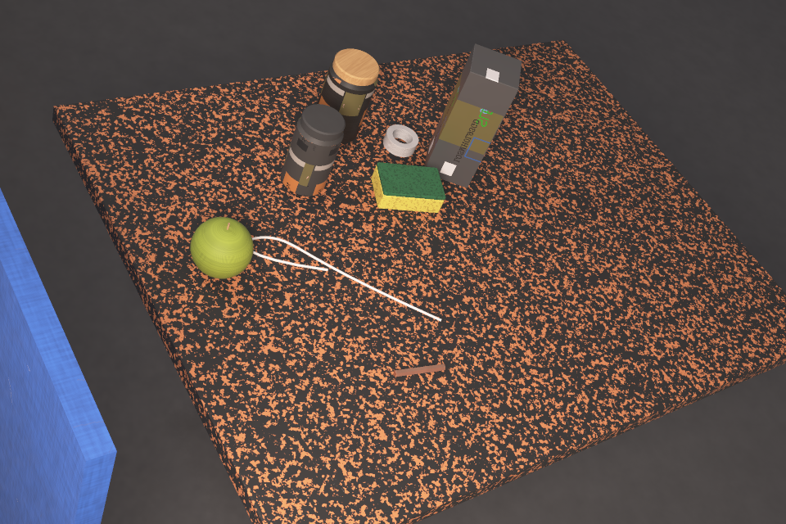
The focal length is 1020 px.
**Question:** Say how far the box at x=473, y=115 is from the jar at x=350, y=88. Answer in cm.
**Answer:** ~18 centimetres

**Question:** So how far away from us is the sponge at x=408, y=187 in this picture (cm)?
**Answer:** Around 146 centimetres.

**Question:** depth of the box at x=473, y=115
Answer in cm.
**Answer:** 145 centimetres from the camera.

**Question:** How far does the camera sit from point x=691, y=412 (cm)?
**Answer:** Approximately 226 centimetres.

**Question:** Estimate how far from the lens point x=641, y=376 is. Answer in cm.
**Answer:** Roughly 141 centimetres.

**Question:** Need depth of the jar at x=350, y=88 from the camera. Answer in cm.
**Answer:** Depth: 144 centimetres.

